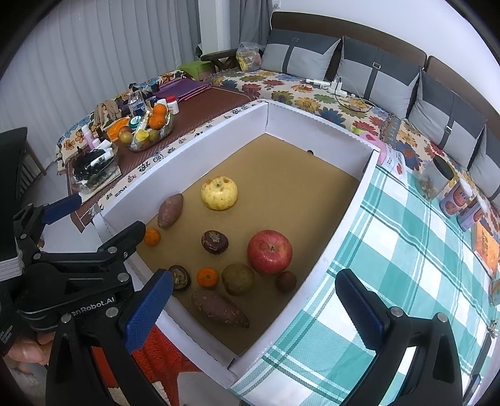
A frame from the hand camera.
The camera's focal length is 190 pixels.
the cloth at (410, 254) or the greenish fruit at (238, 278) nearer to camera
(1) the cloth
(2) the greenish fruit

(2) the greenish fruit

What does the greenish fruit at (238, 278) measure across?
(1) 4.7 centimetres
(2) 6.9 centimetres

(1) 4.7 centimetres

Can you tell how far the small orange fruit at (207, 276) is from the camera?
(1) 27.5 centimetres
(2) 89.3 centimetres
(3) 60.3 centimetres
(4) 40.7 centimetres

(1) 27.5 centimetres

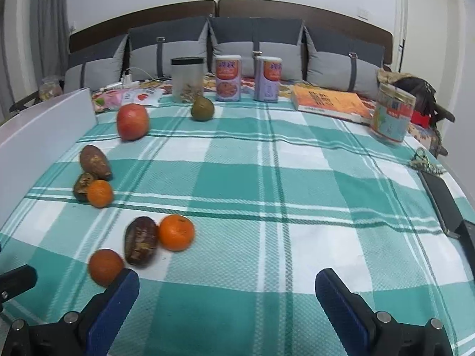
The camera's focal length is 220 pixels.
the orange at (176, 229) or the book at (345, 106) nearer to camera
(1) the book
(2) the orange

(2) the orange

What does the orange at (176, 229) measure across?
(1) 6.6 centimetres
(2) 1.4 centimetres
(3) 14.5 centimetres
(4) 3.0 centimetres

(4) 3.0 centimetres

